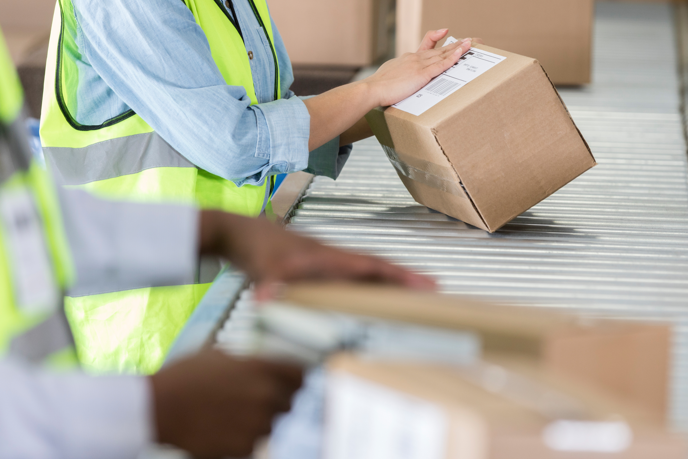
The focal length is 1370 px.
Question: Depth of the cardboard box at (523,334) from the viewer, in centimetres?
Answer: Somewhere near 110.2 cm.

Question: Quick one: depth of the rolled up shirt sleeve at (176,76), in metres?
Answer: Close to 1.620 m.

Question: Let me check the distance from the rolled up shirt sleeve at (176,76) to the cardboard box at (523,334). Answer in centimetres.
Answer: roughly 68.3 cm

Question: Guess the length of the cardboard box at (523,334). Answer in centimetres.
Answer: I make the cardboard box at (523,334) about 32.3 cm.

